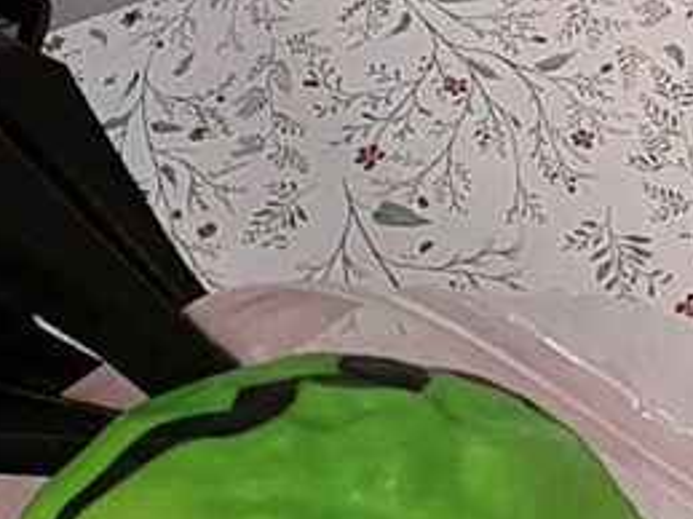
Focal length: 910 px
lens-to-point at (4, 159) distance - 13 centimetres
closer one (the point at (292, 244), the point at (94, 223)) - The point at (94, 223)
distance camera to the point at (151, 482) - 8 centimetres
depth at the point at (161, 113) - 59 centimetres
